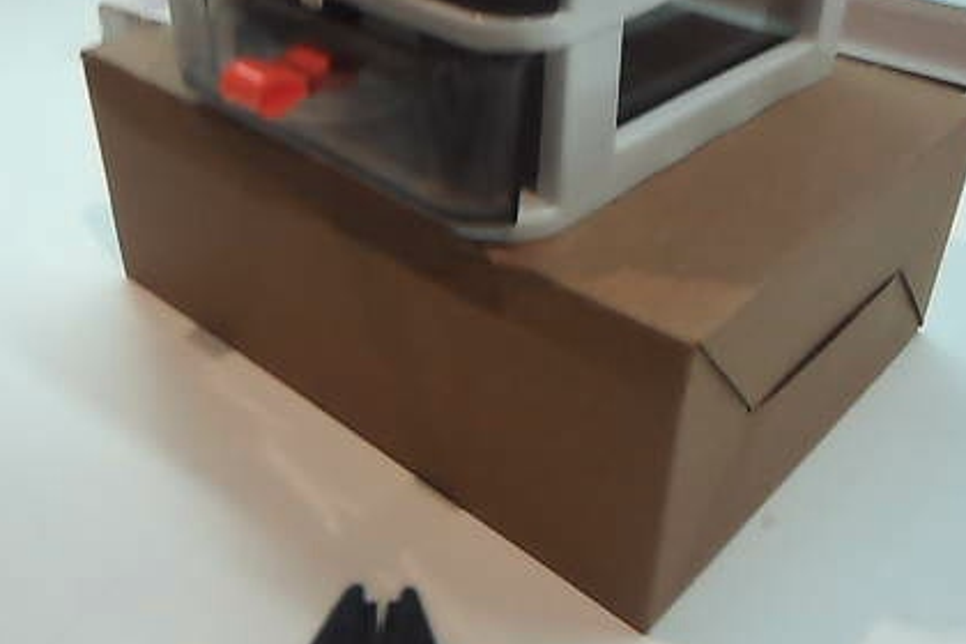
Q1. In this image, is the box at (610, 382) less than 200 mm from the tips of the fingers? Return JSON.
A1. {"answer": true}

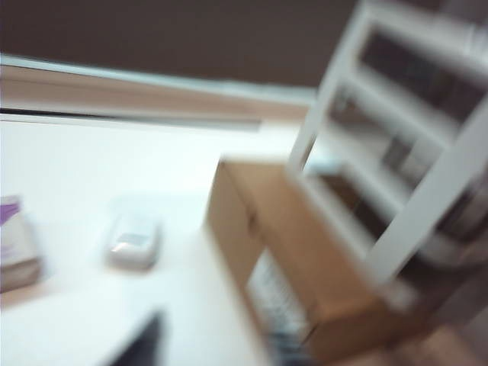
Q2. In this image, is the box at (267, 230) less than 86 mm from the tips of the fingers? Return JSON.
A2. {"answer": false}

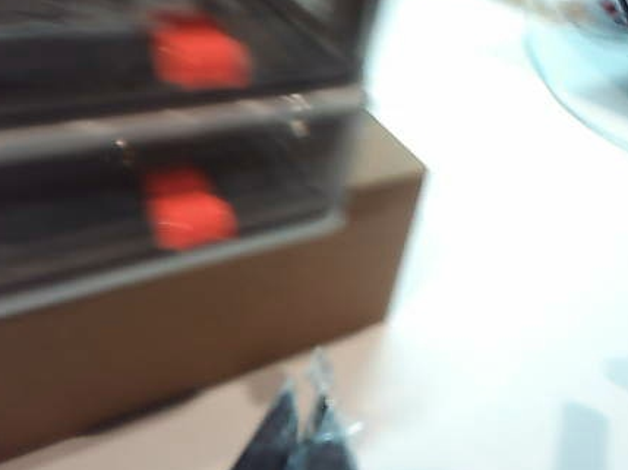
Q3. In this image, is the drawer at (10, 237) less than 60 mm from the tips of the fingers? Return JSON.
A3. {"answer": false}

